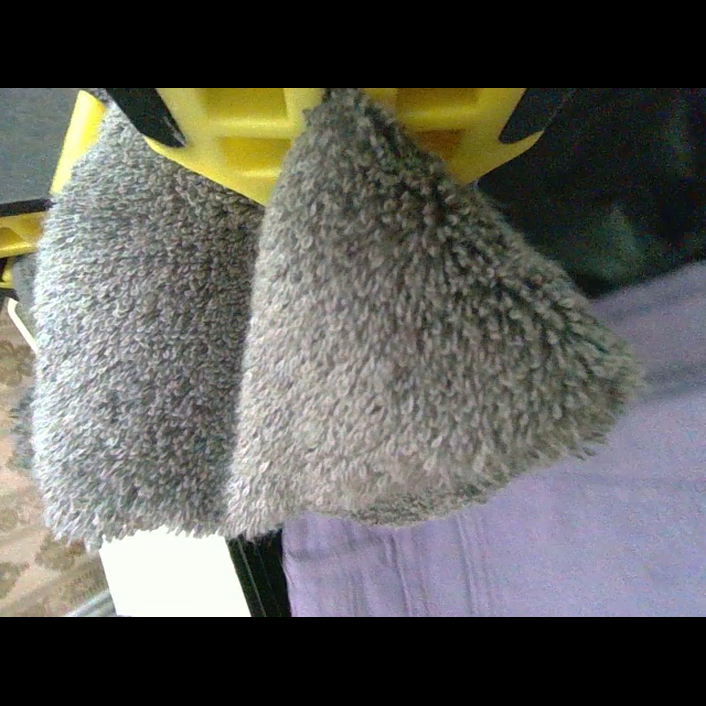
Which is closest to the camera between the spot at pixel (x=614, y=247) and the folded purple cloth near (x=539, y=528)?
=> The spot at pixel (x=614, y=247).
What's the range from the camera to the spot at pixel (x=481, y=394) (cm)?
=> Approx. 6.2 cm.
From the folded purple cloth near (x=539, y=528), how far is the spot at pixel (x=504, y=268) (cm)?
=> Approx. 19.6 cm.
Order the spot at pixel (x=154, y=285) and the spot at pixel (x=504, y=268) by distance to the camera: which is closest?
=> The spot at pixel (x=504, y=268).
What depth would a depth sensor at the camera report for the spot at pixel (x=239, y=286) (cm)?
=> Approx. 10.8 cm.
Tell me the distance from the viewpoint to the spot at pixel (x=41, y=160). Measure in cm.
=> Approx. 11.4 cm.
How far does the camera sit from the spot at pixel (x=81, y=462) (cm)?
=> Approx. 9.6 cm.
